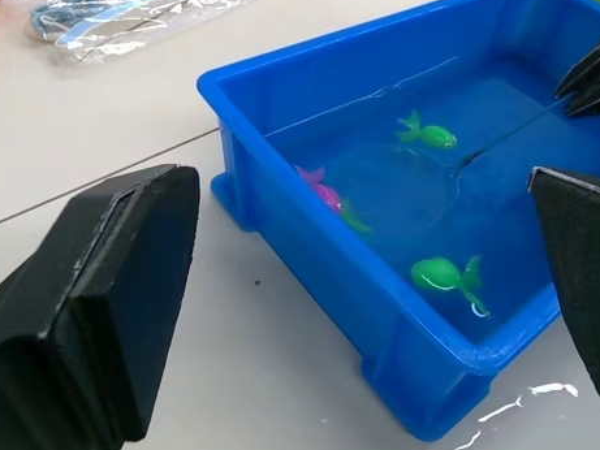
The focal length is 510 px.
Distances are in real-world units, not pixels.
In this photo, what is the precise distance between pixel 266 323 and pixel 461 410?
10.0cm

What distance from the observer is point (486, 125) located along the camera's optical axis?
344 mm

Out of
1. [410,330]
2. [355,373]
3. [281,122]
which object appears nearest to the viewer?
[410,330]

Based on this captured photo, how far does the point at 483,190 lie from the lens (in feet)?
1.00

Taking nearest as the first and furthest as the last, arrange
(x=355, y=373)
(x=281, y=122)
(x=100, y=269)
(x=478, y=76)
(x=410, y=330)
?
(x=100, y=269) → (x=410, y=330) → (x=355, y=373) → (x=281, y=122) → (x=478, y=76)

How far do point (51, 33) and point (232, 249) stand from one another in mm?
260

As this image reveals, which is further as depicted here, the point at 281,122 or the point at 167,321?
the point at 281,122

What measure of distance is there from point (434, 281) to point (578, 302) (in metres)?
0.18

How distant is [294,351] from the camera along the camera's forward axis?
247mm

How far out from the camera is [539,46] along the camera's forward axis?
1.235 ft

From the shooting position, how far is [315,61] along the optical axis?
0.926 ft

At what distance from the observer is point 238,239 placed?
28.6 centimetres

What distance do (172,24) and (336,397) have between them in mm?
345

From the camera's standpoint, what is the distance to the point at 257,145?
228 mm

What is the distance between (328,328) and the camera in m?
0.26

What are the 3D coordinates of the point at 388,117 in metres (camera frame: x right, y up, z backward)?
(0.058, 0.072, -0.335)

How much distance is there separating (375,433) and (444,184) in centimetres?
15.3

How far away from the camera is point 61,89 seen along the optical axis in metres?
0.38

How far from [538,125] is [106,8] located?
1.148ft

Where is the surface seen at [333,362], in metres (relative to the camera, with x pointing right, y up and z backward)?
(0.016, -0.065, -0.244)

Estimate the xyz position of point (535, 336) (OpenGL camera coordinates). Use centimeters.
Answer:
(8.0, -3.8, -17.0)

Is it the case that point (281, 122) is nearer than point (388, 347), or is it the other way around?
point (388, 347)
